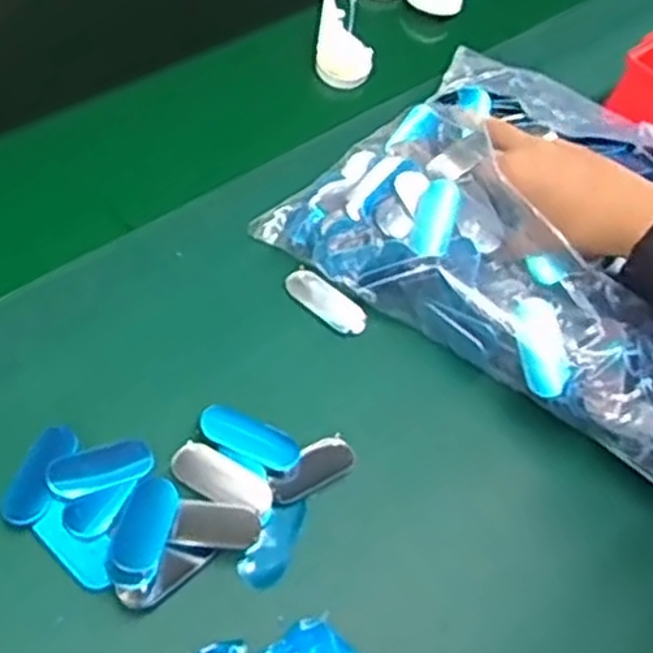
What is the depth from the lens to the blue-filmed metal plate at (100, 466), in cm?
46.0
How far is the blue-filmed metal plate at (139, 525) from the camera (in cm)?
44.2
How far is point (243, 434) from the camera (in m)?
0.482
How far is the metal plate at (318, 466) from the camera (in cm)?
48.4
